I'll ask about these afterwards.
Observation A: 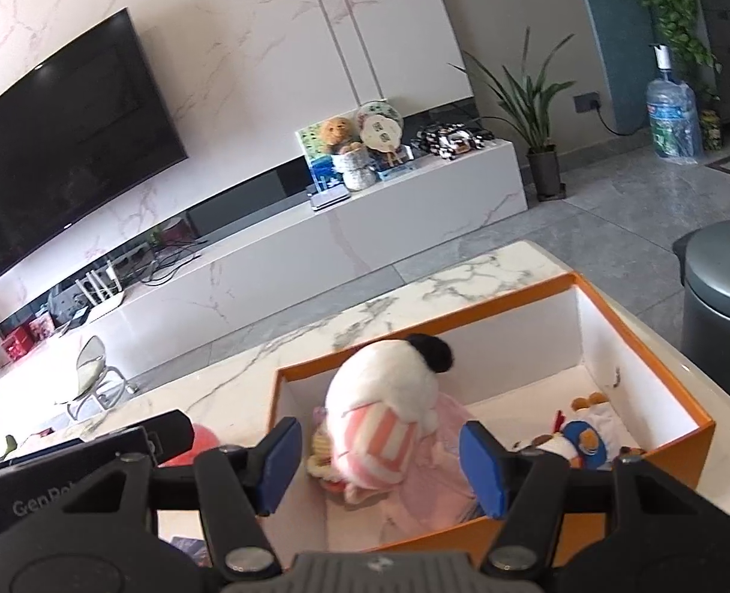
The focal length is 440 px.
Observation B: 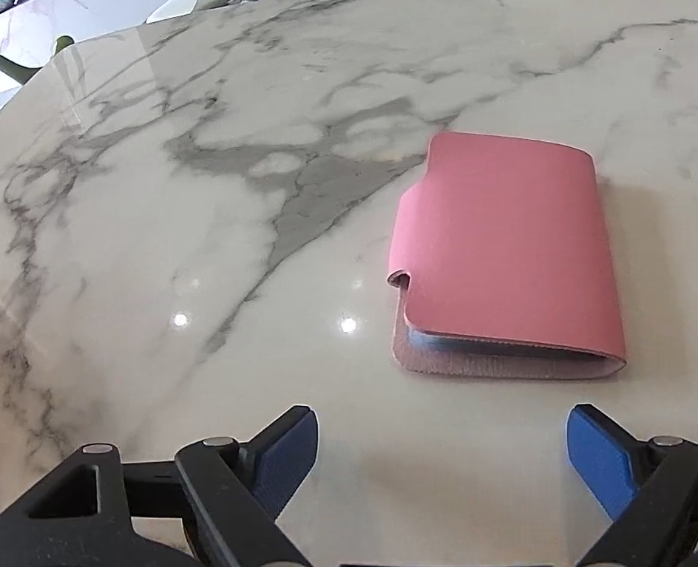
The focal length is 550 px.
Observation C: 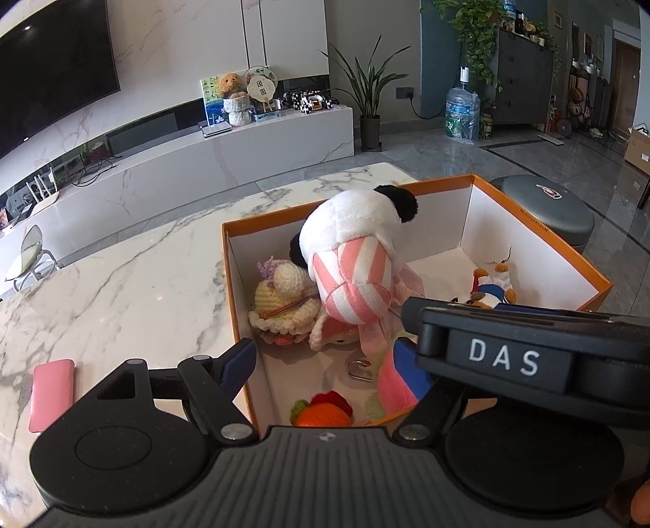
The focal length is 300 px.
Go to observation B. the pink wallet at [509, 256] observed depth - 6.8 inches
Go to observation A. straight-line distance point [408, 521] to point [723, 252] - 21.7 inches
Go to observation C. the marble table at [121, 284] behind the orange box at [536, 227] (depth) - 5.4 inches
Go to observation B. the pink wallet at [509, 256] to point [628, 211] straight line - 2.8 inches
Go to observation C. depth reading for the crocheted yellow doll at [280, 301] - 10.2 inches
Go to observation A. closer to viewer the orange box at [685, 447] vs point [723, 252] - the orange box at [685, 447]
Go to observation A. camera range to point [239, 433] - 20.8 inches
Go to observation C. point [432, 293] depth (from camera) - 13.0 inches
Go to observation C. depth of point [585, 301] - 7.8 inches
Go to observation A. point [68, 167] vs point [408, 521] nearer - point [408, 521]
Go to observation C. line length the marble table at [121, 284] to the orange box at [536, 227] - 21.1 inches
